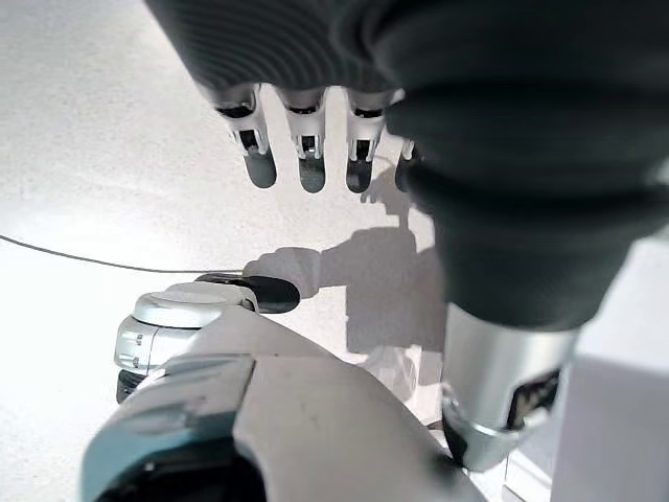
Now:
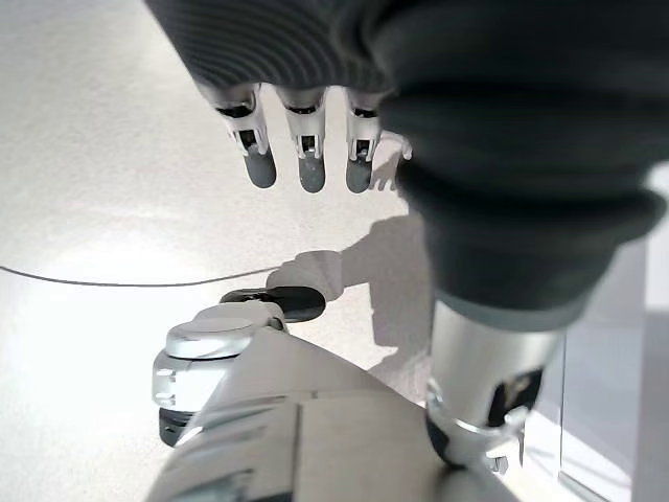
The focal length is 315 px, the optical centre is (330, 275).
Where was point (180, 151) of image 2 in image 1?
[171, 127]
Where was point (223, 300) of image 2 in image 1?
[197, 280]
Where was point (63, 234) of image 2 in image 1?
[39, 195]
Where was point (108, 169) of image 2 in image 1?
[95, 136]
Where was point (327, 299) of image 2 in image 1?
[302, 295]
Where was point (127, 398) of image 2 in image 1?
[84, 370]
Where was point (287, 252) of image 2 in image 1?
[268, 243]
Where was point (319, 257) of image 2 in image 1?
[299, 253]
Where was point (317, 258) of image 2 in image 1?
[297, 254]
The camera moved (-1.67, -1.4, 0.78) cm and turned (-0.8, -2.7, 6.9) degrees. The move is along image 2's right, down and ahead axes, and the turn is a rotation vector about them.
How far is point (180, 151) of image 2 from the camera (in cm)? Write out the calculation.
In image 1: (171, 127)
Lens distortion: small
With the camera's turn undone = (171, 127) rotated by (0.8, 2.7, -6.9) degrees = (172, 144)
Parallax in x = 172 - 180 = -8 px, too small to triangulate
Depth ≈ 59.8 cm
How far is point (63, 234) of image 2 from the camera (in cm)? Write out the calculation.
In image 1: (39, 195)
Lens distortion: small
With the camera's turn undone = (39, 195) rotated by (0.8, 2.7, -6.9) degrees = (57, 227)
Parallax in y = 227 - 234 = -7 px, too small to triangulate
Depth ≈ 55.3 cm
